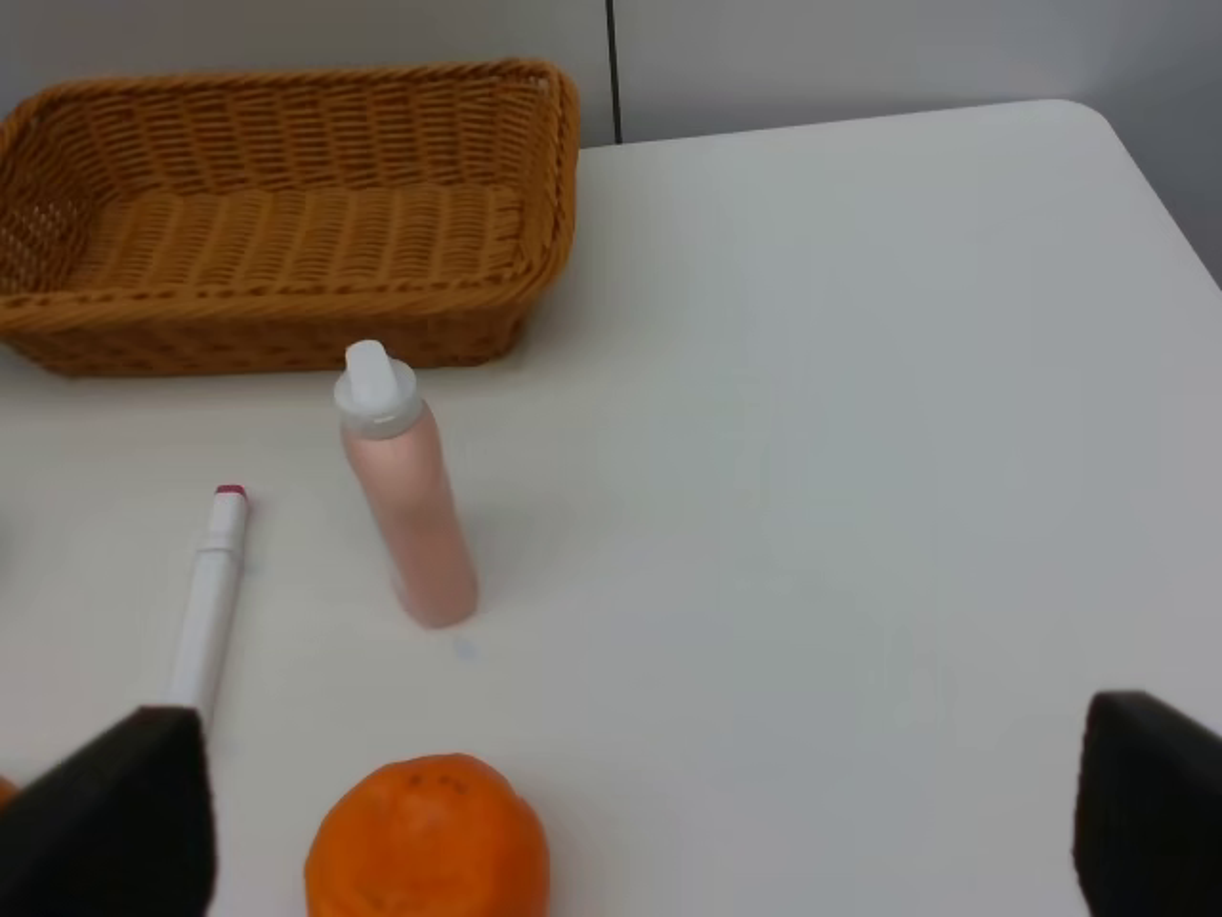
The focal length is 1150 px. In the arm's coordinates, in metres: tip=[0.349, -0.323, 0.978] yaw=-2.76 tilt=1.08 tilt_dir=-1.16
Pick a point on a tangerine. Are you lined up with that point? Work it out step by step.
Tangerine: pixel (430, 841)
Going straight down, the gripper lands: below the image
Gap right in the image ~ -0.070 m
Gap up in the image ~ 0.078 m
Image right, in the arm's axes = (cos(yaw), sin(yaw)) = (cos(-2.76), sin(-2.76)) = (-0.928, -0.372)
Image up, in the arm's axes = (-sin(yaw), cos(yaw)) = (0.372, -0.928)
Move = gap right * image right + gap up * image up = -0.070 * (-0.928, -0.372) + 0.078 * (0.372, -0.928) = (0.094, -0.046) m
New position = tip + move = (0.349, -0.323) + (0.094, -0.046) = (0.443, -0.369) m
Distance to move = sqrt(0.094**2 + (-0.046)**2) = 0.105 m
Lined up (within 0.02 m)? 0.105 >= 0.02, so no
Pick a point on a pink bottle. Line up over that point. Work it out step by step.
Pink bottle: pixel (405, 488)
Going straight down, the gripper lands: below the image
Gap right in the image ~ -0.081 m
Gap up in the image ~ 0.180 m
Image right, in the arm's axes = (cos(yaw), sin(yaw)) = (cos(-2.76), sin(-2.76)) = (-0.928, -0.372)
Image up, in the arm's axes = (-sin(yaw), cos(yaw)) = (0.372, -0.928)
Move = gap right * image right + gap up * image up = -0.081 * (-0.928, -0.372) + 0.180 * (0.372, -0.928) = (0.142, -0.137) m
New position = tip + move = (0.349, -0.323) + (0.142, -0.137) = (0.491, -0.460) m
Distance to move = sqrt(0.142**2 + (-0.137)**2) = 0.197 m
Already lined up (within 0.02 m)? 0.197 >= 0.02, so no
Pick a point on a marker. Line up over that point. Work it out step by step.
Marker: pixel (207, 595)
Going straight down, the gripper lands: below the image
Gap right in the image ~ -0.178 m
Gap up in the image ~ 0.199 m
Image right, in the arm's axes = (cos(yaw), sin(yaw)) = (cos(-2.76), sin(-2.76)) = (-0.928, -0.372)
Image up, in the arm's axes = (-sin(yaw), cos(yaw)) = (0.372, -0.928)
Move = gap right * image right + gap up * image up = -0.178 * (-0.928, -0.372) + 0.199 * (0.372, -0.928) = (0.239, -0.118) m
New position = tip + move = (0.349, -0.323) + (0.239, -0.118) = (0.588, -0.441) m
Distance to move = sqrt(0.239**2 + (-0.118)**2) = 0.267 m
Already lined up (within 0.02 m)? 0.267 >= 0.02, so no
